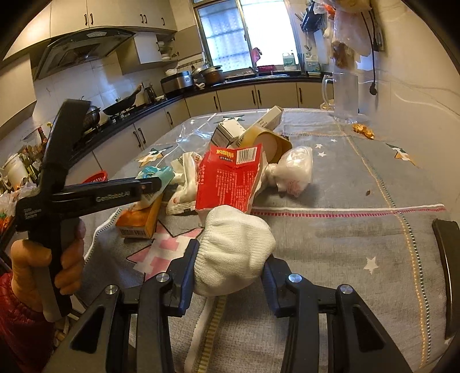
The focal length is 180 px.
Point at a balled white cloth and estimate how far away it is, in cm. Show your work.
Position in the image: (237, 244)
Endpoints: (200, 246), (264, 263)
Apparent size = sqrt((264 - 200)^2 + (263 - 246)^2) = 66 px
Real size ≈ 3.8 cm
Distance = focal length * real size / apparent size = 180 * 3.8 / 66 = 10.4 cm
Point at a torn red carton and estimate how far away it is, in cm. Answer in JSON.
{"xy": [229, 176], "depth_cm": 20.0}
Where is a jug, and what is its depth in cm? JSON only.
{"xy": [345, 82], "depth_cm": 32.2}
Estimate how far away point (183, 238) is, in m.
0.19
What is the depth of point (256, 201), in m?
0.22
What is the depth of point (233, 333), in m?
0.10
